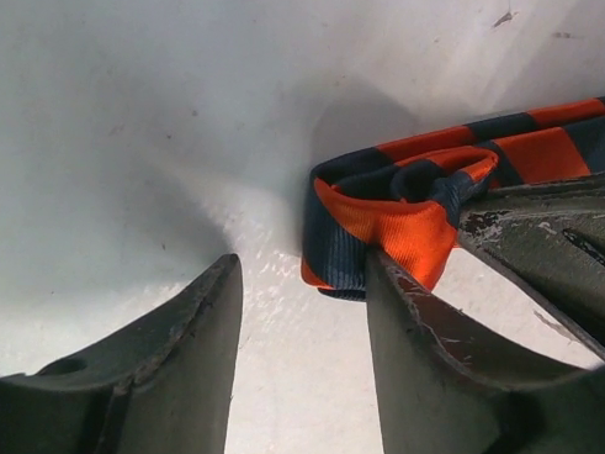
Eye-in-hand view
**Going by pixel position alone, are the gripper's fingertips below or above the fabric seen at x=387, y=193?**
The gripper's fingertips appear below the fabric seen at x=387, y=193 in the image.

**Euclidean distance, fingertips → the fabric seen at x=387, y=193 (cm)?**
3.2 cm from the fingertips.

